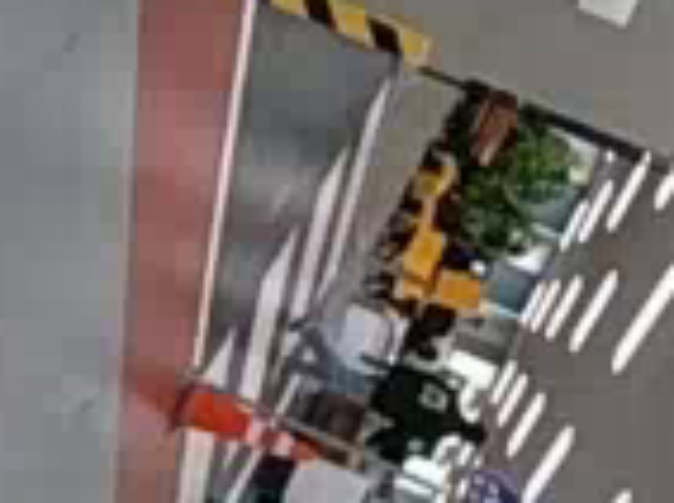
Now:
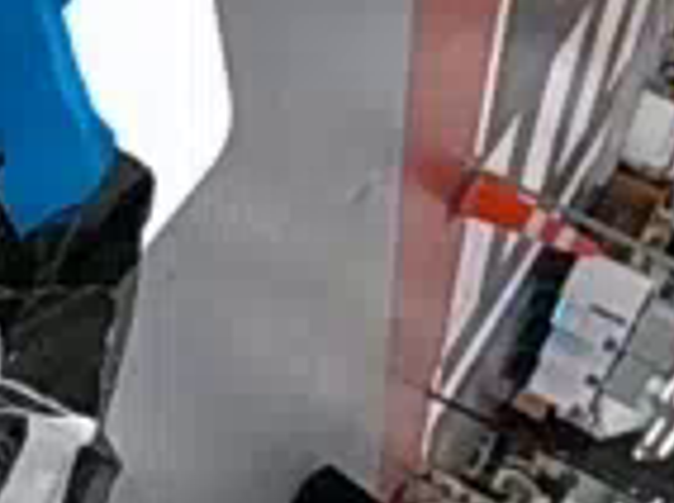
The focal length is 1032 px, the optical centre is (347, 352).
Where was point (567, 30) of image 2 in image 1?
[276, 251]
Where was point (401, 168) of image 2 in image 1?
[120, 382]
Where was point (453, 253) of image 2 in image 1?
[174, 464]
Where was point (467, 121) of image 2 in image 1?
[185, 333]
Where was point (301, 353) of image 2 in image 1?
out of view
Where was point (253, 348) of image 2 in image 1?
out of view
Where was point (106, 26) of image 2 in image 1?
out of view
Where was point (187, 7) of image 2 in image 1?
out of view
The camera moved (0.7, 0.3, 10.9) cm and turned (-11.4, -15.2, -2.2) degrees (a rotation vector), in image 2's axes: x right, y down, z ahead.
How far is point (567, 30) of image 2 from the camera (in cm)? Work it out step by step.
In image 1: (276, 251)
Lens distortion: small
With the camera's turn undone = (276, 251) rotated by (11.4, 15.2, 2.2) degrees = (565, 34)
Parallax in y = 34 − 30 = 4 px, too small to triangulate
Depth by eye ≈ 530.5 cm
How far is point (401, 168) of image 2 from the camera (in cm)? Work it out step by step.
In image 1: (120, 382)
Lens distortion: small
With the camera's turn undone = (120, 382) rotated by (11.4, 15.2, 2.2) degrees = (400, 172)
Parallax in y = 172 − 168 = 4 px, too small to triangulate
Depth by eye ≈ 403.2 cm
